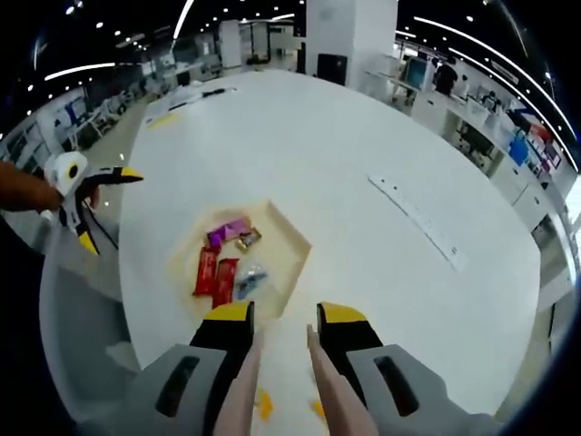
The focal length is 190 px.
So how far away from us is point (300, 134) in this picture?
53.2 centimeters.
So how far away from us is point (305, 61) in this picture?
246.1 centimeters.
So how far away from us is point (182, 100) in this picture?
86.2 centimeters.
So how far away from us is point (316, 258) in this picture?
29.8 centimeters.
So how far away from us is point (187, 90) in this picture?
96.8 centimeters.
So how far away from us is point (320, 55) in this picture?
190.1 centimeters.
